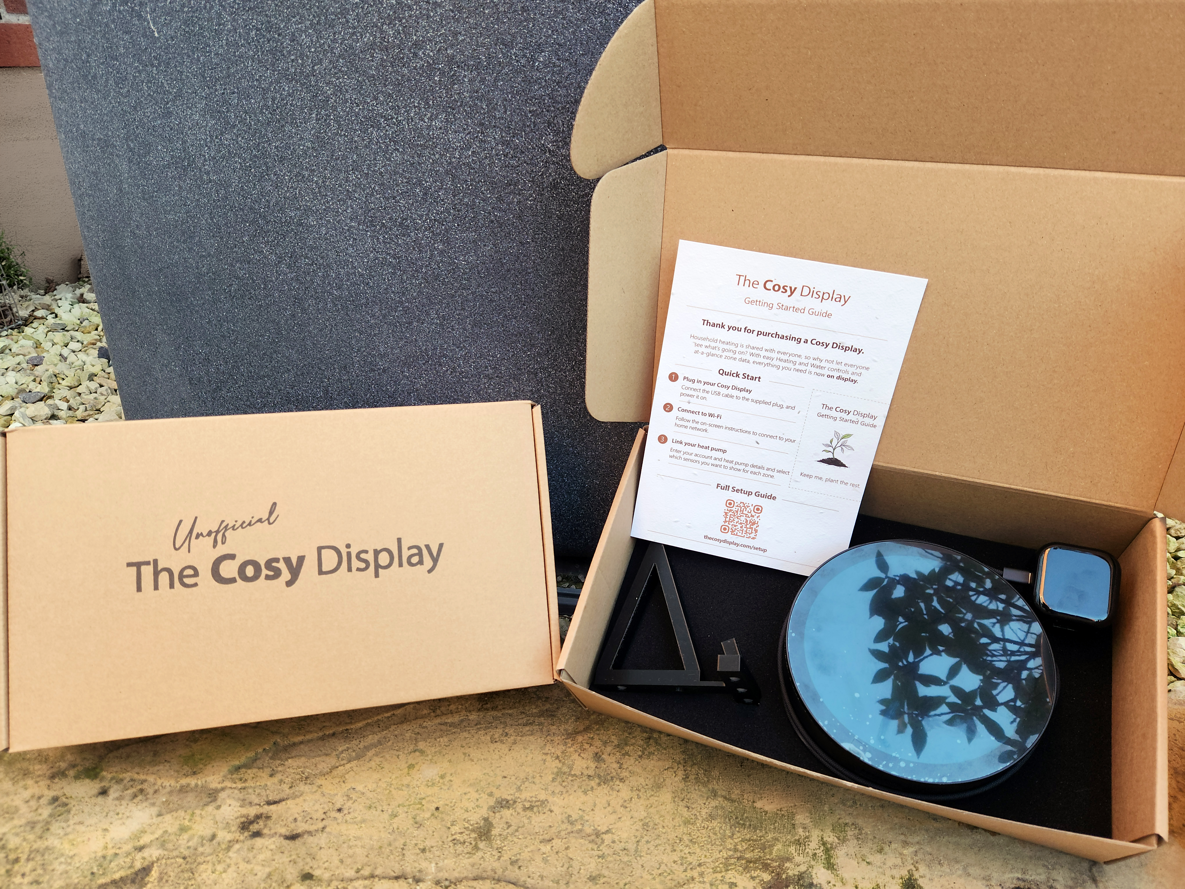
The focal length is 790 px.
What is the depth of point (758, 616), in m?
0.524
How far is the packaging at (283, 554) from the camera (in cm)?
53.1
